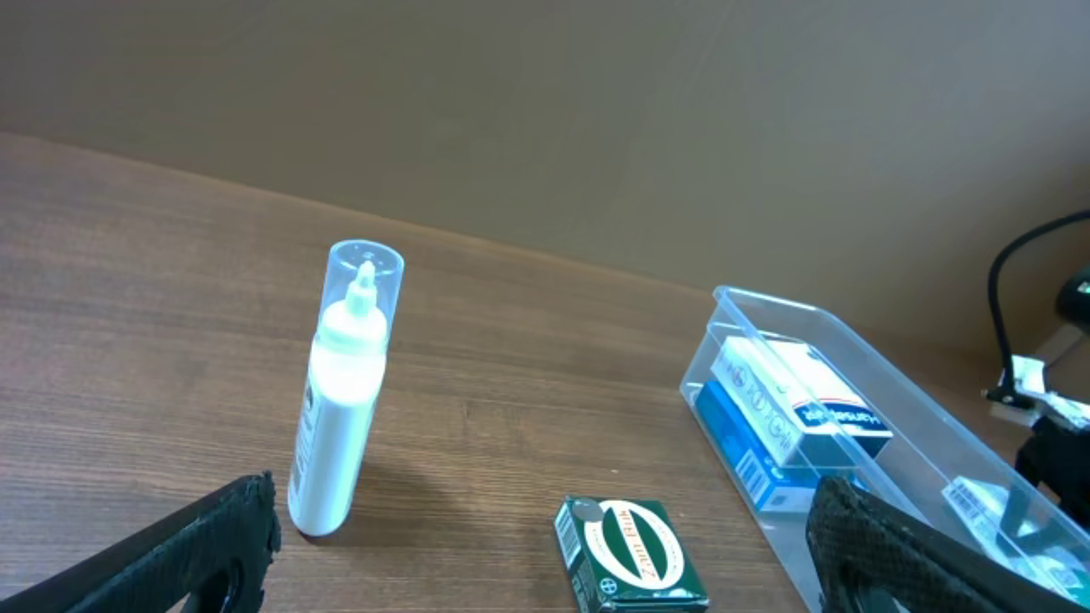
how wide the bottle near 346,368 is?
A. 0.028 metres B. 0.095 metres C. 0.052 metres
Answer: A
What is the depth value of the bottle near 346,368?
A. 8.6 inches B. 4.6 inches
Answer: A
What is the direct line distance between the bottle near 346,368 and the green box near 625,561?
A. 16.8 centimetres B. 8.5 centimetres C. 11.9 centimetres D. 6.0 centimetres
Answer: A
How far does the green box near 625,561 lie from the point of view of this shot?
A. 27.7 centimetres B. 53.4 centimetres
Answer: A
